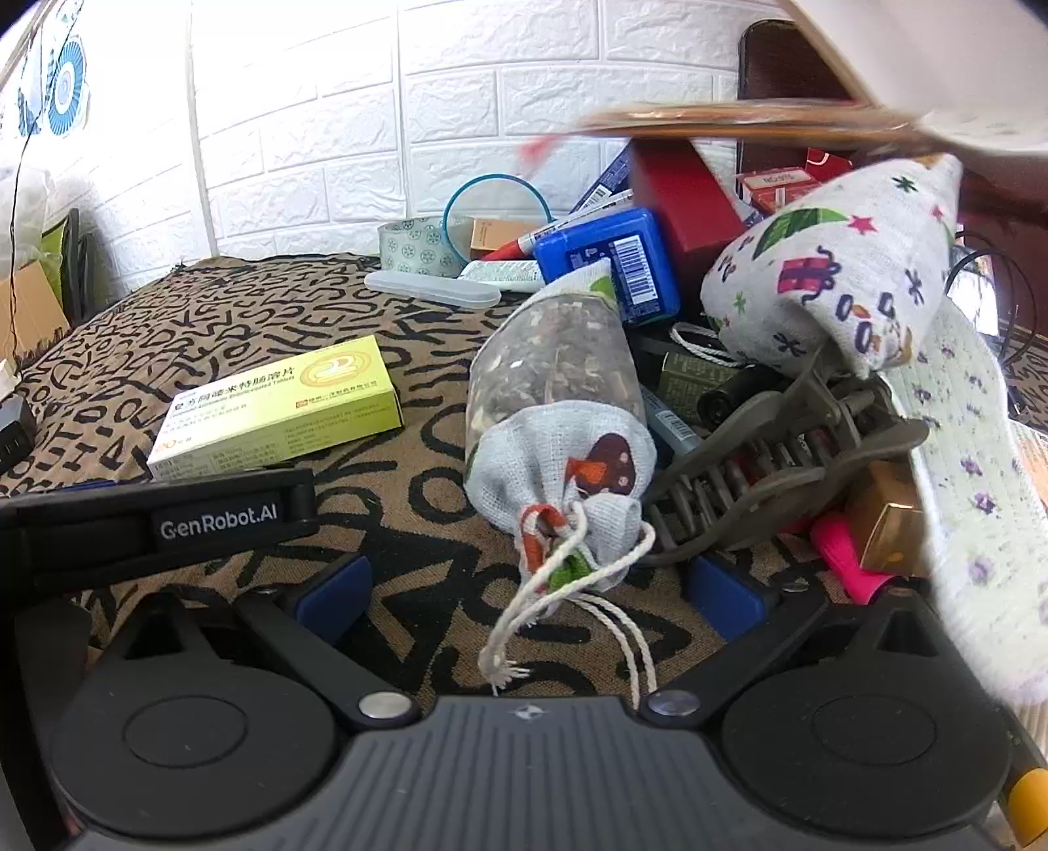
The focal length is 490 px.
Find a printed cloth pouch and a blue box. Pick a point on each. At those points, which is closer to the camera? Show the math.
Printed cloth pouch: pixel (558, 441), depth ≈ 13.0 cm
Blue box: pixel (627, 237), depth ≈ 20.3 cm
Depths: 13.0 < 20.3
Answer: printed cloth pouch
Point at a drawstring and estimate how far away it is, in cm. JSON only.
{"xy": [500, 671], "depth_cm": 11.7}
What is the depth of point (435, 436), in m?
0.204
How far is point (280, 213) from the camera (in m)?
0.493
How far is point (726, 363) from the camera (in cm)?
18.7
